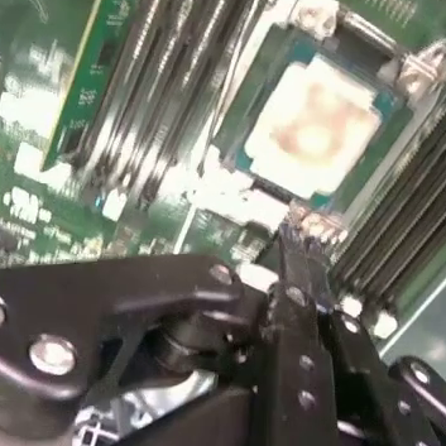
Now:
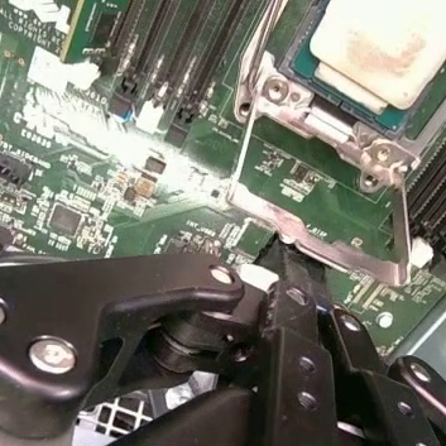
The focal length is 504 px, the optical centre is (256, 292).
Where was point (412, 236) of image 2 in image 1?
[344, 293]
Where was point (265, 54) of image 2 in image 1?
[211, 151]
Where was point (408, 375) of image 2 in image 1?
on the gripper
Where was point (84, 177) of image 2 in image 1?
[64, 245]
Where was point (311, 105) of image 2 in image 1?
[252, 188]
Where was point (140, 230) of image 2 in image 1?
hidden
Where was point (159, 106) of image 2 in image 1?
[124, 193]
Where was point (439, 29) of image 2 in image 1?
[352, 134]
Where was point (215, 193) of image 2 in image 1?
hidden
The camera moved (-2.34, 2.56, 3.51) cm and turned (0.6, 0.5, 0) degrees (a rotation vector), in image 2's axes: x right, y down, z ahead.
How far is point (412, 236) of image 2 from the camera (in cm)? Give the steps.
In image 1: (344, 293)
Lens distortion: small
With the camera's turn undone = (344, 293) rotated by (-0.6, -0.5, 0) degrees = (339, 298)
Disparity in x = 339 - 412 = -73 px
Pixels from centre = 339 - 256 = 83 px
Depth = (focal length · move right - pixels from centre · move ahead) / disparity = (504 · (-2.34) - 83 · 3.51) / (-73) = (-1179.36 - 291.33) / (-73) = -1470.69 / (-73) = 20.1 cm
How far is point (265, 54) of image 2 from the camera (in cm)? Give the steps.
In image 1: (211, 151)
Lens distortion: small
With the camera's turn undone = (211, 151) rotated by (-0.6, -0.5, 0) degrees = (207, 157)
Disparity in y = 157 - 54 = 103 px
Pixels from centre = 157 - 292 = -135 px
Depth = (focal length · move down - pixels from centre · move ahead) / disparity = (504 · 2.56 - (-135) · 3.51) / 103 = (1290.24 - (-473.85)) / 103 = 1764.09 / 103 = 17.1 cm
